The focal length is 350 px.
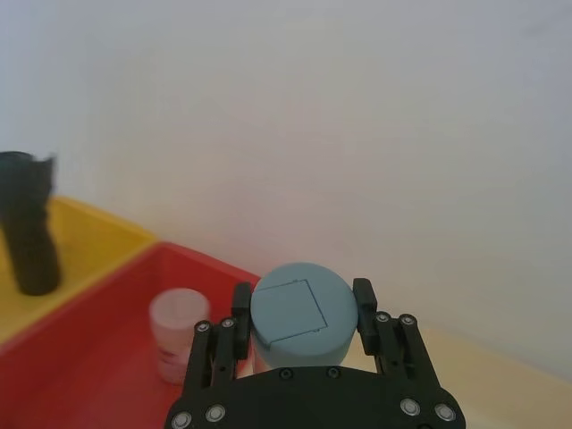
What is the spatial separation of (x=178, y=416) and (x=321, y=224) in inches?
12.93

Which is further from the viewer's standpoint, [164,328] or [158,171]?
[158,171]

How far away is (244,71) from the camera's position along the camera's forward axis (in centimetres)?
37.9

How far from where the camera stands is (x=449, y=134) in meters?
0.33

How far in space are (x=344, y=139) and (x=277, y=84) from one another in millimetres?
92

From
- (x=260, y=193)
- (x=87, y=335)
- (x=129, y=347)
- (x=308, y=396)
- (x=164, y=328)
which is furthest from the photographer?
(x=260, y=193)

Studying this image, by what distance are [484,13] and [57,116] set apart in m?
0.54

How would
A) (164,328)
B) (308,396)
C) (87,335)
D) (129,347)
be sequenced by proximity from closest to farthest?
(308,396), (164,328), (87,335), (129,347)

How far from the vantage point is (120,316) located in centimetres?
36.6

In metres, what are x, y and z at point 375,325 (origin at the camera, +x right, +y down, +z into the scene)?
(0.037, 0.046, 0.144)

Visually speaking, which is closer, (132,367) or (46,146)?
(132,367)

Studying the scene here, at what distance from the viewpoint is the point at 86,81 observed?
46.2 cm

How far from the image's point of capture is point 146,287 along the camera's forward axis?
0.39m

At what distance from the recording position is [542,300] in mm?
356

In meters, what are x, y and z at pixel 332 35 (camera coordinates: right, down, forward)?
(0.044, -0.171, 0.335)

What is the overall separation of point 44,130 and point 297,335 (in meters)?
0.56

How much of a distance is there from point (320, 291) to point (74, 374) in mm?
297

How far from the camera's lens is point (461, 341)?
1.118ft

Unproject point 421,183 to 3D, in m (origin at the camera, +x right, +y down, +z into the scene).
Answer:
(0.137, -0.031, 0.356)

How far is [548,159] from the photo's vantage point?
31.0 centimetres

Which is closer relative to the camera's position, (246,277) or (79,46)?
(246,277)

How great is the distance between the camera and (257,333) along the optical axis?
0.15 metres

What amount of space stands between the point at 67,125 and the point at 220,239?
0.28 metres
